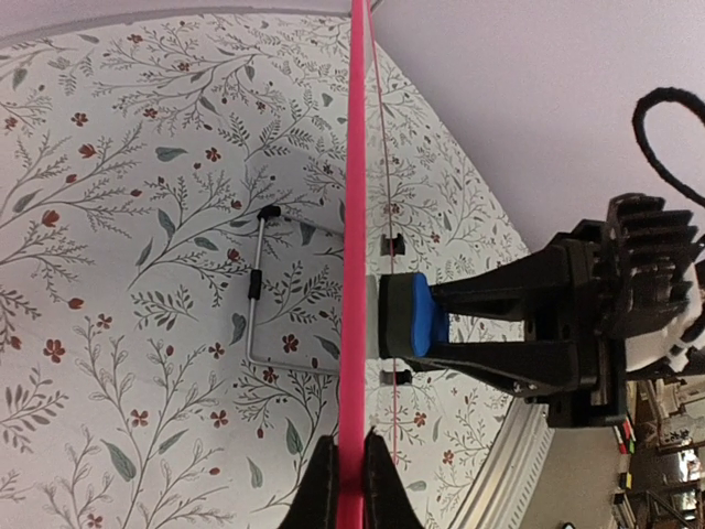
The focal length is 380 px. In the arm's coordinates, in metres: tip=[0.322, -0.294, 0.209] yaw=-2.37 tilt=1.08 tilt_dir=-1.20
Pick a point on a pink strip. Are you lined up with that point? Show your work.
Pink strip: at (350, 440)
Spot straight below the gripper: (189, 438)
Error right in the picture ≈ -0.009 m, ignoring height (the point only appears right of the landing spot because of the viewpoint)
Error up in the picture ≈ 0.003 m
Picture right, in the arm's axes = (cos(yaw), sin(yaw)) = (cos(-2.37), sin(-2.37)) = (-0.717, -0.697)
Picture up, in the arm's axes = (-sin(yaw), cos(yaw)) = (0.697, -0.717)
Move = error right × picture right + error up × picture up = -0.009 × (-0.717, -0.697) + 0.003 × (0.697, -0.717) = (0.009, 0.004) m
Target = tip + move = (0.322, -0.294) + (0.009, 0.004) = (0.331, -0.290) m
Distance to move = √(0.009² + 0.004²) = 0.010 m
Lined up (within 0.02 m)? 0.010 < 0.02, so yes
